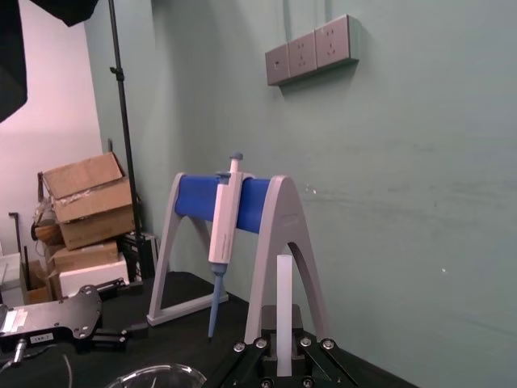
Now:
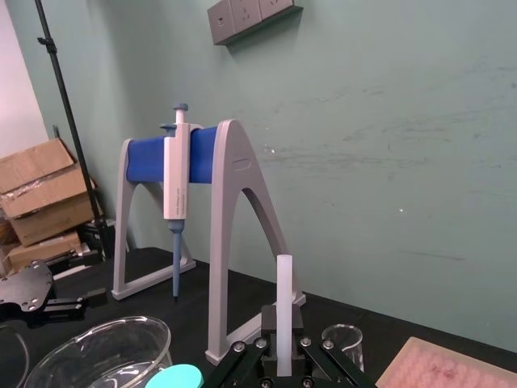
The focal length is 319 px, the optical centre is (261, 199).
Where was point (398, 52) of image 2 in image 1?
[453, 112]
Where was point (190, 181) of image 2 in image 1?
[237, 226]
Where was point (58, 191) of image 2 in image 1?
[105, 201]
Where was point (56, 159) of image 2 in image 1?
[107, 172]
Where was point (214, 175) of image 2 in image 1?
[262, 227]
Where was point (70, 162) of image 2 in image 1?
[119, 176]
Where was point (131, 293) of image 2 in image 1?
[165, 320]
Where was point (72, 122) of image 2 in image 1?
[127, 143]
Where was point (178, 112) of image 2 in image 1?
[233, 161]
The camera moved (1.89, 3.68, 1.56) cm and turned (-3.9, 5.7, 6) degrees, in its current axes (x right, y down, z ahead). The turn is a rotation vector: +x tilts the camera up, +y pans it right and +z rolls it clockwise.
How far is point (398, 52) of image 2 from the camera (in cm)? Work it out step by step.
In image 1: (453, 112)
Lens distortion: small
With the camera's turn undone = (453, 112) rotated by (3.9, -5.7, -6) degrees = (405, 76)
Parallax in y = 76 - 52 = 24 px
Pixels from centre = 76 - 199 = -123 px
Depth = (focal length · move down - pixels from centre · move ahead) / parallax = (319 · 3.68 - (-123) · 1.56) / 24 = (1173.92 - (-191.88)) / 24 = 1365.8 / 24 = 56.9 cm
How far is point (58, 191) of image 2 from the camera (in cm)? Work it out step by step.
In image 1: (105, 201)
Lens distortion: small
With the camera's turn undone = (105, 201) rotated by (3.9, -5.7, -6) degrees = (64, 198)
Parallax in y = 198 - 191 = 7 px, too small to triangulate
Estimated depth ≈ 155.2 cm
